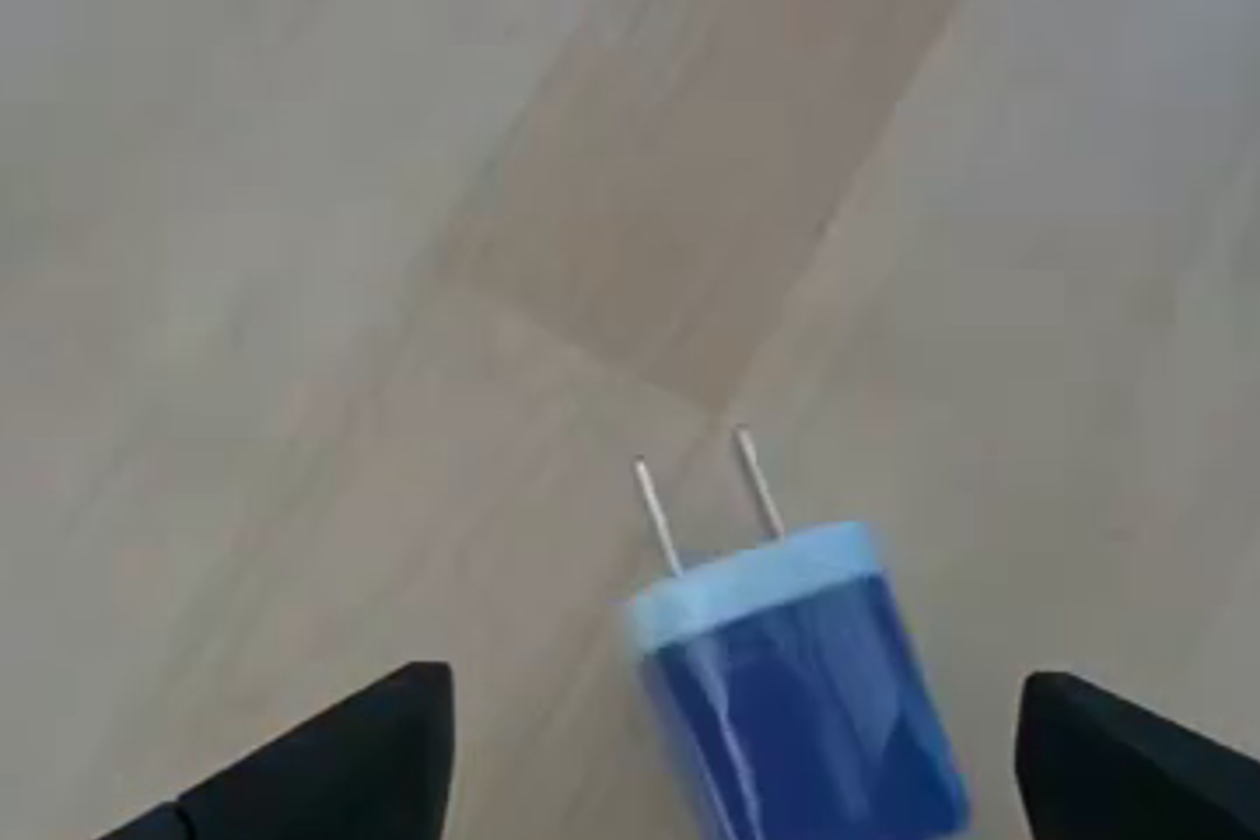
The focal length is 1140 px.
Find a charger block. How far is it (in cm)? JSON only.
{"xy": [799, 719], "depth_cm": 11.9}
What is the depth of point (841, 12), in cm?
17.3
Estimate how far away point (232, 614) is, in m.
0.15
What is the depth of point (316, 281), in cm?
16.0
